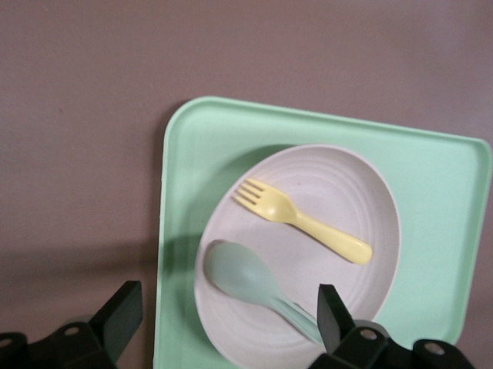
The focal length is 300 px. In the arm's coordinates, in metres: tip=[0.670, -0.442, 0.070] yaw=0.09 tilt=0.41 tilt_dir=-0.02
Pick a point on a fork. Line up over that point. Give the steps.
Fork: pixel (264, 200)
Going straight down, the gripper lands at: (204, 264)
Offset right in the picture ≈ 0.051 m
Offset up in the picture ≈ 0.043 m
Picture right, in the arm's axes = (cos(yaw), sin(yaw)) = (cos(0.09), sin(0.09)) = (0.996, 0.090)
Picture up, in the arm's axes = (-sin(yaw), cos(yaw)) = (-0.090, 0.996)
Move = offset right × picture right + offset up × picture up = 0.051 × (0.996, 0.090) + 0.043 × (-0.090, 0.996) = (0.047, 0.047) m
Goal = tip + move = (0.670, -0.442) + (0.047, 0.047) = (0.717, -0.395) m
Length of the move = √(0.047² + 0.047²) = 0.066 m
Already lined up (within 0.02 m)? 0.066 ≥ 0.02, so no
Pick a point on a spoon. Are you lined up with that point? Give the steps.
Spoon: pixel (235, 268)
Going straight down, the gripper lands at: (204, 264)
Offset right in the picture ≈ 0.023 m
Offset up in the picture ≈ -0.007 m
Picture right, in the arm's axes = (cos(yaw), sin(yaw)) = (cos(0.09), sin(0.09)) = (0.996, 0.090)
Picture up, in the arm's axes = (-sin(yaw), cos(yaw)) = (-0.090, 0.996)
Move = offset right × picture right + offset up × picture up = 0.023 × (0.996, 0.090) + (-0.007) × (-0.090, 0.996) = (0.024, -0.005) m
Goal = tip + move = (0.670, -0.442) + (0.024, -0.005) = (0.694, -0.447) m
Length of the move = √(0.024² + (-0.005)²) = 0.025 m
Lined up (within 0.02 m)? 0.025 ≥ 0.02, so no
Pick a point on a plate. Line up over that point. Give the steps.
Plate: pixel (333, 184)
Going straight down, the gripper lands at: (204, 264)
Offset right in the picture ≈ 0.115 m
Offset up in the picture ≈ 0.051 m
Picture right, in the arm's axes = (cos(yaw), sin(yaw)) = (cos(0.09), sin(0.09)) = (0.996, 0.090)
Picture up, in the arm's axes = (-sin(yaw), cos(yaw)) = (-0.090, 0.996)
Move = offset right × picture right + offset up × picture up = 0.115 × (0.996, 0.090) + 0.051 × (-0.090, 0.996) = (0.110, 0.061) m
Goal = tip + move = (0.670, -0.442) + (0.110, 0.061) = (0.780, -0.381) m
Length of the move = √(0.110² + 0.061²) = 0.126 m
Already lined up (within 0.02 m)? 0.126 ≥ 0.02, so no
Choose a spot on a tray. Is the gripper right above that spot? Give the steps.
Tray: pixel (437, 173)
Going straight down, the gripper lands at: (204, 264)
Offset right in the picture ≈ 0.258 m
Offset up in the picture ≈ 0.053 m
Picture right, in the arm's axes = (cos(yaw), sin(yaw)) = (cos(0.09), sin(0.09)) = (0.996, 0.090)
Picture up, in the arm's axes = (-sin(yaw), cos(yaw)) = (-0.090, 0.996)
Move = offset right × picture right + offset up × picture up = 0.258 × (0.996, 0.090) + 0.053 × (-0.090, 0.996) = (0.252, 0.076) m
Goal = tip + move = (0.670, -0.442) + (0.252, 0.076) = (0.922, -0.366) m
Length of the move = √(0.252² + 0.076²) = 0.263 m
Lined up (within 0.02 m)? 0.263 ≥ 0.02, so no
